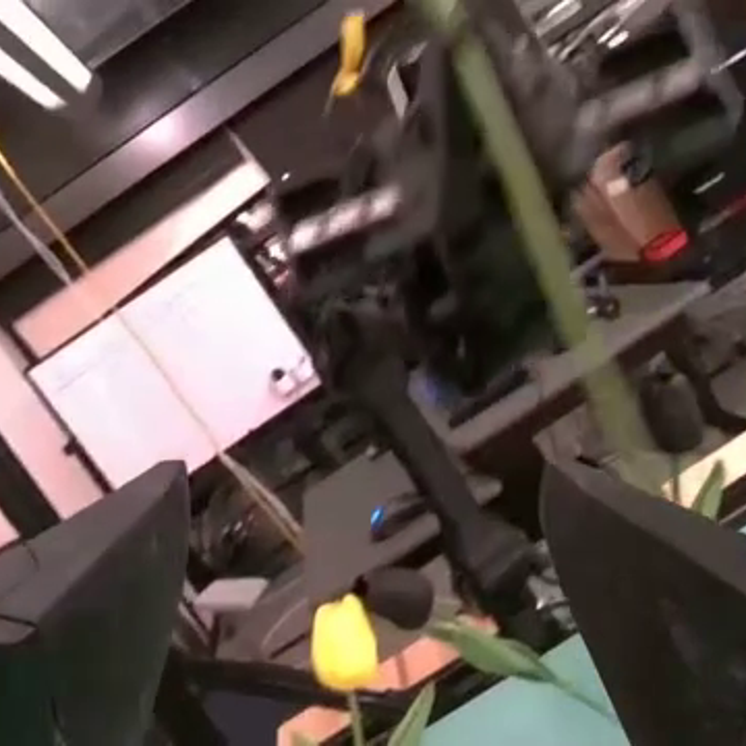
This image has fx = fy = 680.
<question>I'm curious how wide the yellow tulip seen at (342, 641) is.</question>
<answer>Around 0.036 m</answer>
